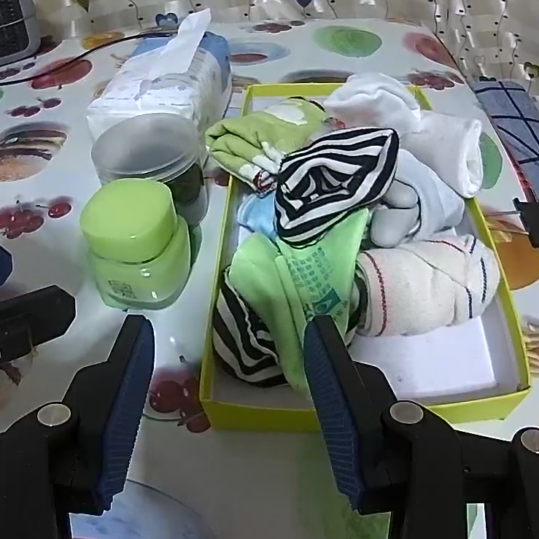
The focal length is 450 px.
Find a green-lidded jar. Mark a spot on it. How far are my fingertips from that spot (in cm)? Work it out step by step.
Where the fingertips would meet: at (228, 339), depth ≈ 12.9 cm
Green-lidded jar: at (132, 227), depth ≈ 22.3 cm
Ahead = object depth − fingertip depth = 22.3 − 12.9 = 9.4 cm
Right of the fingertips ≈ -4.7 cm
Down from the fingertips ≈ -3.0 cm
Straight-line distance = √(ahead² + right² + down²) = √(9.4² + (-4.7)² + (-3.0)²) = 10.9 cm
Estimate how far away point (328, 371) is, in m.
0.097
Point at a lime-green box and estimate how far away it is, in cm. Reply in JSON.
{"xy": [233, 405], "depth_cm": 17.7}
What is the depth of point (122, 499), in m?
0.175
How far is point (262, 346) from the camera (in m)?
0.194
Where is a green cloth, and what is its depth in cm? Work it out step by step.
Pixel: (290, 287)
Edges: (231, 283), (350, 304)
Size in pixels = √((350 − 231)² + (304 − 283)²) = 121 px
Actual size ≈ 5.8 cm
Distance from the camera = focal length × actual size / size in pixels = 450 × 5.8 / 121 = 21.6 cm
